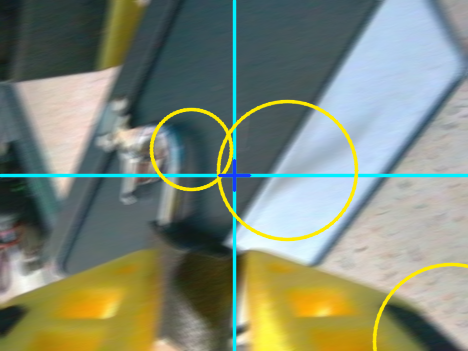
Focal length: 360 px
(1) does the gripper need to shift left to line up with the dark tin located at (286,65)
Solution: No
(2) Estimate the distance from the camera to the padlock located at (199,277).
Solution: 0.086m
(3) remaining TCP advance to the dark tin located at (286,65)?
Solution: 0.022m
